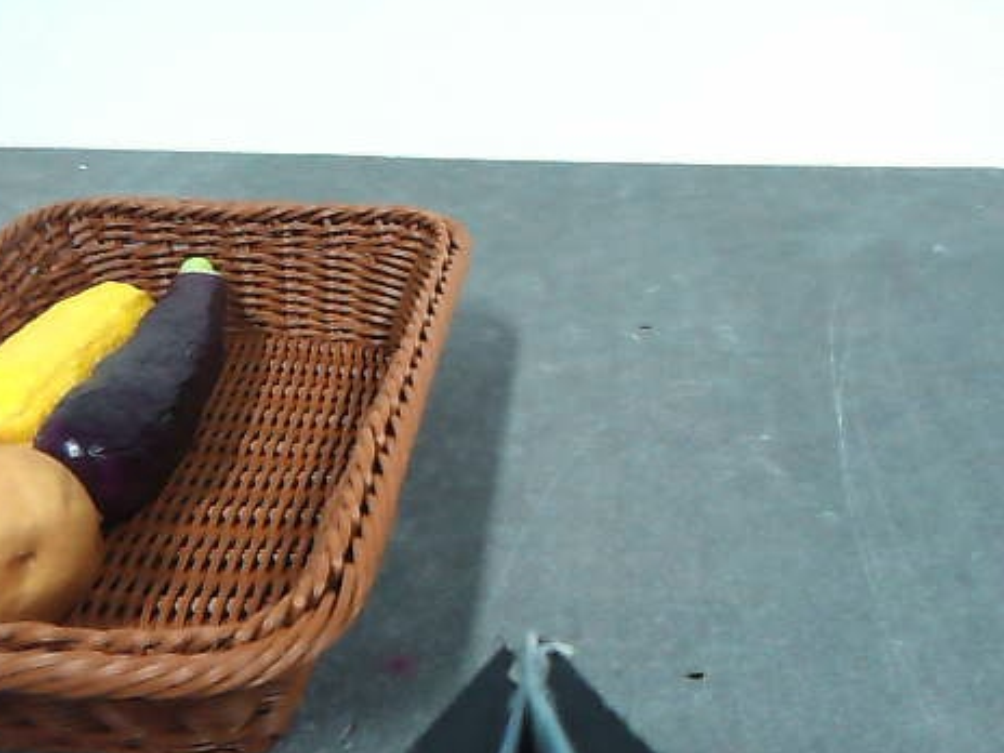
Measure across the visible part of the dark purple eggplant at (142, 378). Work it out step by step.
Actual size ≈ 4.0 cm
Endpoints: (113, 352), (195, 426)
Size in the image = √((195 - 113)² + (426 - 352)²) = 110 px
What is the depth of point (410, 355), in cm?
33.2
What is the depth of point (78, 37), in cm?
68.0
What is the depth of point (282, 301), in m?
0.444
